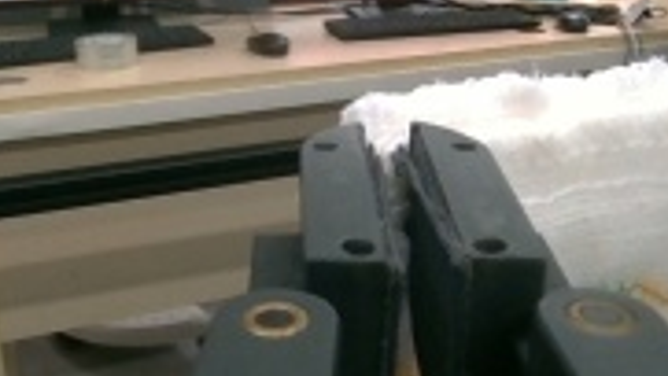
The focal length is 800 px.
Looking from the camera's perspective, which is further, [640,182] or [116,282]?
[116,282]

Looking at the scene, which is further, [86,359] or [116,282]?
[86,359]

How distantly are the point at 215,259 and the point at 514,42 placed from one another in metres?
0.679

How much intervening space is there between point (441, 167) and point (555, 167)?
0.036 metres

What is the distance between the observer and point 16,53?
1332 millimetres

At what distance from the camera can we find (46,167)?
1199mm

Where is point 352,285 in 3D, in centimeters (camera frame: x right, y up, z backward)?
(0.2, -1.0, -8.1)

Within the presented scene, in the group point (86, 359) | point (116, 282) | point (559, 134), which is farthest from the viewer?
point (86, 359)

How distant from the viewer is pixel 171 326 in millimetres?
1764

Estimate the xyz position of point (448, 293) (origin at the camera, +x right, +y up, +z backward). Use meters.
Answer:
(0.011, -0.010, -0.082)

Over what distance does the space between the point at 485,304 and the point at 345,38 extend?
1468mm

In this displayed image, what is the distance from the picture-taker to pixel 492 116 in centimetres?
12.9

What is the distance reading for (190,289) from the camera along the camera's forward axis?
140.8 cm

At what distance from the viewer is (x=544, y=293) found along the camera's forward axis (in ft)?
0.264

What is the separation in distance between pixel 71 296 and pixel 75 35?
1.686 feet

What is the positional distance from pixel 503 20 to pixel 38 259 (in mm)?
990

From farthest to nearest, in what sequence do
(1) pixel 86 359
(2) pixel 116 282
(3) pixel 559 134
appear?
1. (1) pixel 86 359
2. (2) pixel 116 282
3. (3) pixel 559 134

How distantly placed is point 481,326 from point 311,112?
1.264 m

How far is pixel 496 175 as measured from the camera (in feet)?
0.314

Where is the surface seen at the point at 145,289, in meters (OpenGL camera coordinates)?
(-0.324, -0.172, -1.373)

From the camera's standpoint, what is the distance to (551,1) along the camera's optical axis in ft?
6.132

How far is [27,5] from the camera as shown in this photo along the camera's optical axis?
149.9cm
